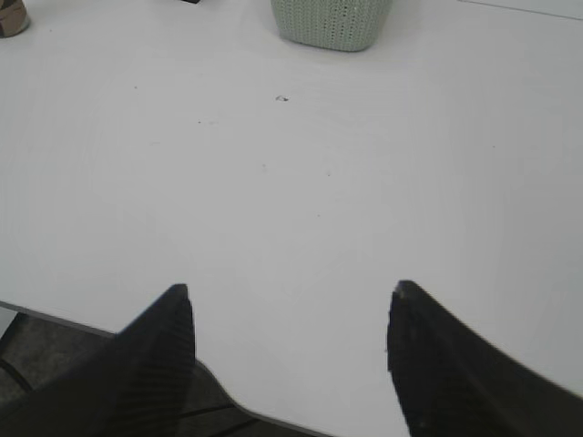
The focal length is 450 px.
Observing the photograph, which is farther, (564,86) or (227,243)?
(564,86)

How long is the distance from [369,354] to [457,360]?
26.6cm

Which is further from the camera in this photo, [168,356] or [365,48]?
[365,48]

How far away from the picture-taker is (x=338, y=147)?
0.46m

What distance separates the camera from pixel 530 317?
0.35 metres

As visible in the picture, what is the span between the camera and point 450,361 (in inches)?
3.20

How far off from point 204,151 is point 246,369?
219 mm

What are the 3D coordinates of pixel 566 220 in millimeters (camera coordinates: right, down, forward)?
(250, 18, 412)

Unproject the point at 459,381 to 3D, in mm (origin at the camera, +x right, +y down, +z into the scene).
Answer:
(28, 31, 77)

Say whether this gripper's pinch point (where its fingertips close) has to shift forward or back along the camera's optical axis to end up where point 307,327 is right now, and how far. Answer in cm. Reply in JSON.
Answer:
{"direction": "forward", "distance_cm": 22.1}

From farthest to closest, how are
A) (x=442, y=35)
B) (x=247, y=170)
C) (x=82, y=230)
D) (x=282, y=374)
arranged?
(x=442, y=35) > (x=247, y=170) > (x=82, y=230) > (x=282, y=374)

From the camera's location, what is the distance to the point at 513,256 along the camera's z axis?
1.264 ft

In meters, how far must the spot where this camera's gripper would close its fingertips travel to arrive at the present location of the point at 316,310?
0.24

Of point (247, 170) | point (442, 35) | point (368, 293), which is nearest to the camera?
point (368, 293)

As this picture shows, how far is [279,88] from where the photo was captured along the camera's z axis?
0.51 m

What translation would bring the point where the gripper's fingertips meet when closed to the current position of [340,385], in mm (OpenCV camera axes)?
(34, 105, 196)

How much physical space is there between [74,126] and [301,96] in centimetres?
24.3

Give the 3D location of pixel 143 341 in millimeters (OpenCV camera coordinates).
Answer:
(-29, 27, 88)

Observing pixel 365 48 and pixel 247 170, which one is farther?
pixel 365 48

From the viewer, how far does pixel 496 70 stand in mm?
546

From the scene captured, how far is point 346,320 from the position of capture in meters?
0.34

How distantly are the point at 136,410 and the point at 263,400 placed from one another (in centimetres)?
25.1

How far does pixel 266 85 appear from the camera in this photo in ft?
1.69

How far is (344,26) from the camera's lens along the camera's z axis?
0.52 metres

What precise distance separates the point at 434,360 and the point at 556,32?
651 millimetres

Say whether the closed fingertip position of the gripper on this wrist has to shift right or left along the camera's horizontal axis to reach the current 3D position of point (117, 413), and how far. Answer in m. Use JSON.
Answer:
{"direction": "left", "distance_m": 0.026}

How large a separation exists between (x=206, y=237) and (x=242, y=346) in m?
0.10
